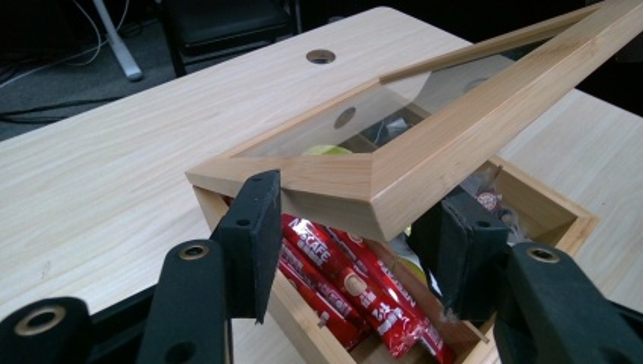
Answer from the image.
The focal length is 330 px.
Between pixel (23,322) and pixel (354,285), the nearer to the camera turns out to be pixel (23,322).
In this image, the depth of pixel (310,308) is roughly twenty centimetres.
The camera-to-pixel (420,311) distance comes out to twenty-two centimetres.
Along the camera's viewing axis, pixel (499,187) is thirty centimetres out.
